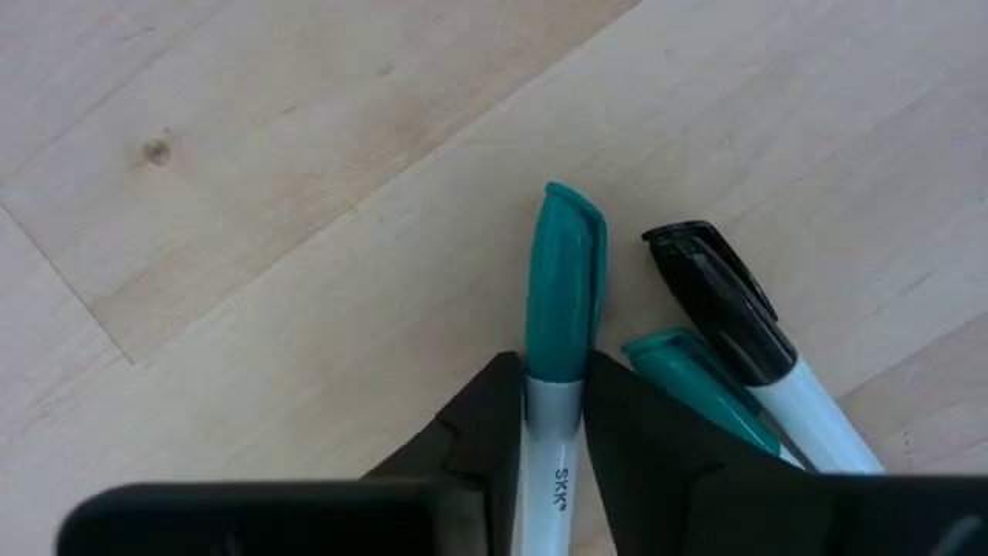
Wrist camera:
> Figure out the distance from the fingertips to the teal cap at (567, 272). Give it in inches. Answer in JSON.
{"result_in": 1.0}
